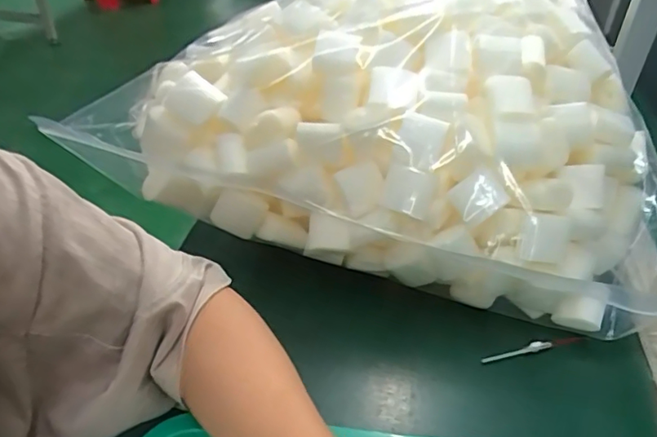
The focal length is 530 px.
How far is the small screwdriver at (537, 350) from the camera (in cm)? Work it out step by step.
Edge pixels: (482, 359), (581, 338)
Actual span across the line of sight ≈ 7.8 cm
Span in the image = √((581 − 482)² + (359 − 338)²) = 101 px
Depth = focal length × actual span / span in the image = 530 × 7.8 / 101 = 40.9 cm
